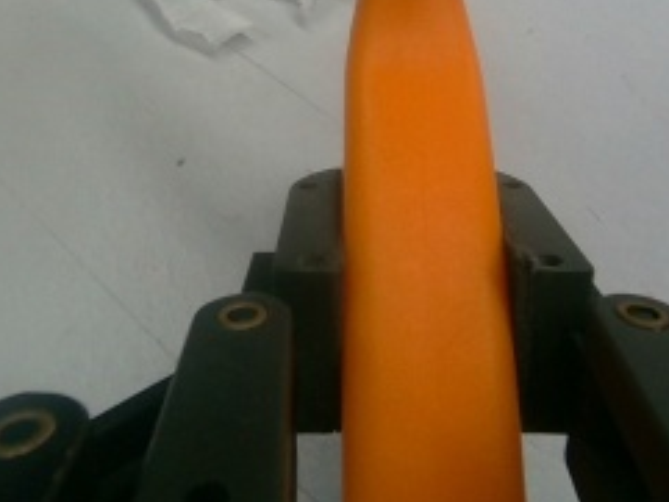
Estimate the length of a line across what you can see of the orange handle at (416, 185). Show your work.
Real span ~ 2.2 cm
Opposite edges: (342, 185), (495, 185)
Span in pixels = 495 - 342 = 153 px
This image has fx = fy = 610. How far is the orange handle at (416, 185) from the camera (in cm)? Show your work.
Distance = focal length * real span / span in pixels = 610 * 2.2 / 153 = 8.8 cm
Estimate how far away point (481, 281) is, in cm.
8.0
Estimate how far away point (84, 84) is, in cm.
22.1
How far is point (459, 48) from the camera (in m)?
0.101
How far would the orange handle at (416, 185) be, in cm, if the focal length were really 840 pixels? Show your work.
Distance = focal length * real span / span in pixels = 840 * 2.2 / 153 = 12.1 cm
